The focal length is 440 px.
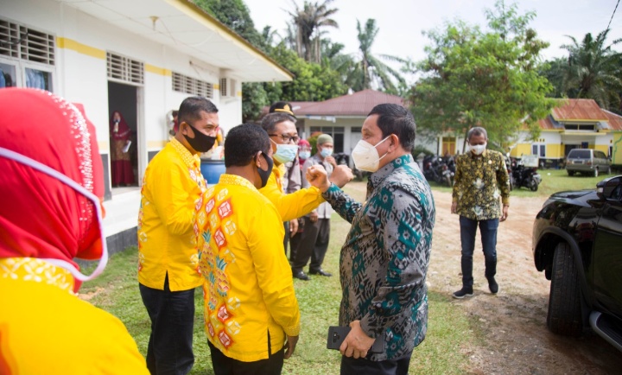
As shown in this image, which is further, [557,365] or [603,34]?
[603,34]

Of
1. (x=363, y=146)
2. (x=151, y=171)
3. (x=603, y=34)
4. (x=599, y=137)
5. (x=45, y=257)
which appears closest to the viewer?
(x=45, y=257)

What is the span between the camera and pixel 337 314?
4.38 m

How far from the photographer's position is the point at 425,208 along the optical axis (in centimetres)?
192

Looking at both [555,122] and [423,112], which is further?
[555,122]

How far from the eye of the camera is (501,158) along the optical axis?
4953 millimetres

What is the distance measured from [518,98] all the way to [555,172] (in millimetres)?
13855

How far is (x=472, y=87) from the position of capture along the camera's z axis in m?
18.1

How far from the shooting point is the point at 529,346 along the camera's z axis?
3.81 metres

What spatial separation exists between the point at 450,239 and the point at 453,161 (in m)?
11.9

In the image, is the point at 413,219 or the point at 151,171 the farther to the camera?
the point at 151,171

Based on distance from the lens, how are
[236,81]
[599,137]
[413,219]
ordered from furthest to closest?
[599,137] > [236,81] > [413,219]

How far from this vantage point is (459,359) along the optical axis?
3.58 meters

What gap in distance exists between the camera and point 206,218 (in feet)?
6.92

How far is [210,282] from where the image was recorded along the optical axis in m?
2.13

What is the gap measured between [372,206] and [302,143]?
5161mm

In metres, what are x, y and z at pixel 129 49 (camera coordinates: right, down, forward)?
(-3.17, -2.40, 7.60)

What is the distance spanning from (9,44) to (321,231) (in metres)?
4.50

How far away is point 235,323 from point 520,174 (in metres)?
17.4

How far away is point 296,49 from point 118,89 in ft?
90.6

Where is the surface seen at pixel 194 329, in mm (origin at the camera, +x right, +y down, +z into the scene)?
(-1062, 1299, 3984)

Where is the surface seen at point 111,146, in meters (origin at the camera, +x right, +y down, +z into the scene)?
(-4.17, -0.86, 9.13)

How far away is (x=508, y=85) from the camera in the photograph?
17.7 m
